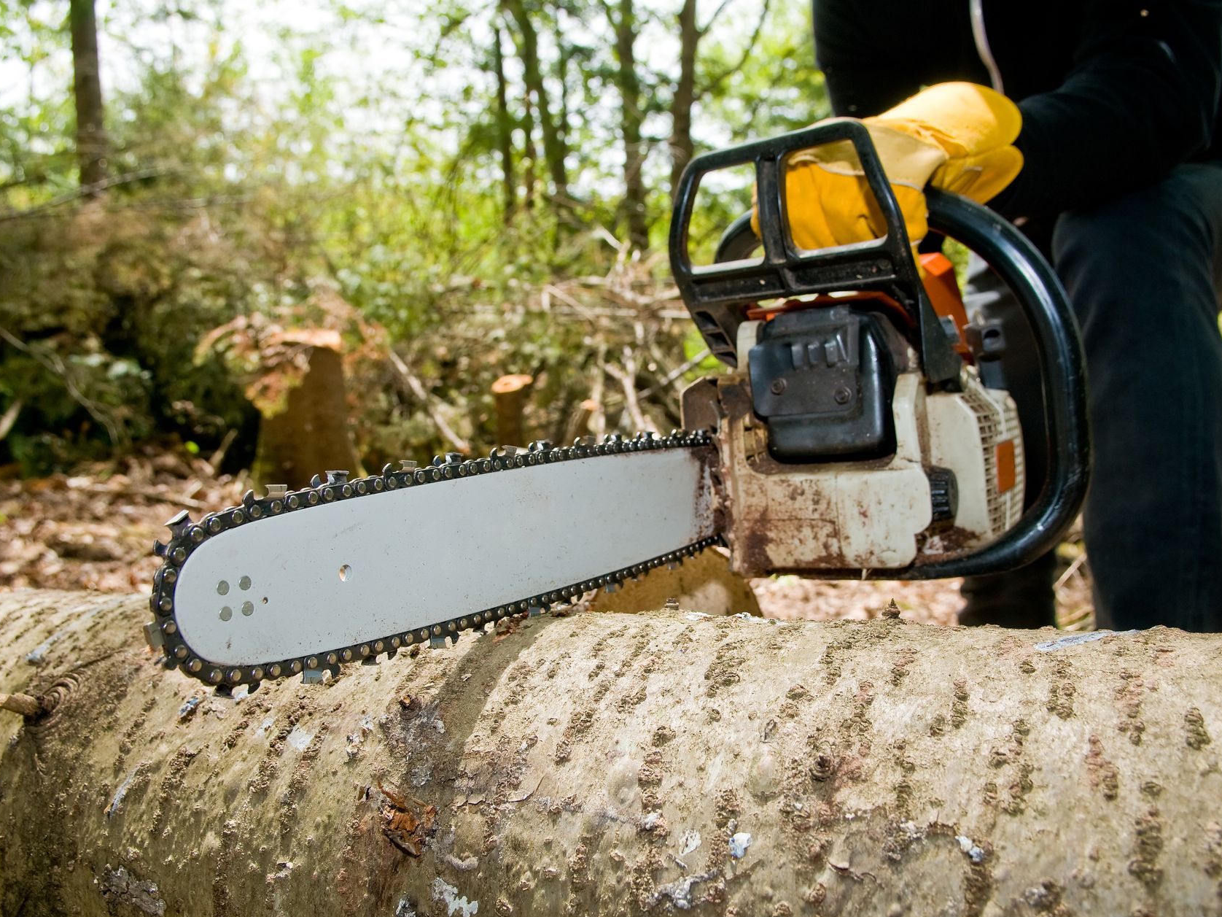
- How far is the chainsaw guide bar at pixel column 418, row 553 from where the picture was taken in m?
- Approx. 0.765 meters.
- How far is the chainsaw engine housing at pixel column 854, row 452 from me, looking through this camera in m?
- Approx. 0.888 meters.
- What depth would a depth sensor at the camera report for the yellow leather glove at pixel column 909, row 160 in m?
- Approx. 0.860 meters.
- The chainsaw at pixel column 740, row 469 is how far from the camera in m?
- Approx. 0.927 meters.
- In this picture, how far from the camera is the dark trousers at pixel column 1147, row 397 in m?
- Approx. 0.968 meters.
